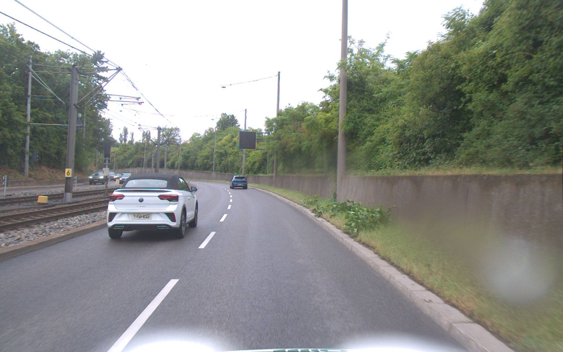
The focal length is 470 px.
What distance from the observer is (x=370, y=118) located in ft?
66.0

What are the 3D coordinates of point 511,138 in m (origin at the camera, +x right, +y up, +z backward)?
(4.12, 0.61, -8.67)

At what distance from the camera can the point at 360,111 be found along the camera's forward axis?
20849 mm

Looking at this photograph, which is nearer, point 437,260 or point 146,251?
point 437,260

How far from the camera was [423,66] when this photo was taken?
11.4 metres

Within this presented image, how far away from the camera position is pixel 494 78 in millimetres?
9189

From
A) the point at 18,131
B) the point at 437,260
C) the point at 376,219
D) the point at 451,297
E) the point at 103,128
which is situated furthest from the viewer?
the point at 103,128

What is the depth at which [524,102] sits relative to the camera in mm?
7979

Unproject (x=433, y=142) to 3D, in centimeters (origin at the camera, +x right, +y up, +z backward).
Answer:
(396, 79, -1272)

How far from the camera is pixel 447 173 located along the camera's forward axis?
991 centimetres

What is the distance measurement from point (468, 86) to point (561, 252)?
5.15 metres

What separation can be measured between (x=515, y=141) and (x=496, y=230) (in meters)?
2.15

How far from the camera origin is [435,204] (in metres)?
9.65

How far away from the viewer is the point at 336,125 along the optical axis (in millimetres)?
23027

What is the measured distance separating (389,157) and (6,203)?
51.8ft

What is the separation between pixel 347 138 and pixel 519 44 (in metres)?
12.5

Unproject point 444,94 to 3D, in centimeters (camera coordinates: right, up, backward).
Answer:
(402, 190, -1205)

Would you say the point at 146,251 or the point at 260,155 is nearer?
the point at 146,251

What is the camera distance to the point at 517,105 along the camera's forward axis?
27.4 ft

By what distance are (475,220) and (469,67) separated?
368 cm

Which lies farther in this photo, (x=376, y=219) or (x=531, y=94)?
(x=376, y=219)

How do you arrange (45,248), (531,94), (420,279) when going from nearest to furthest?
(420,279), (531,94), (45,248)

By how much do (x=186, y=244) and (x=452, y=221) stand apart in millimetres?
5567
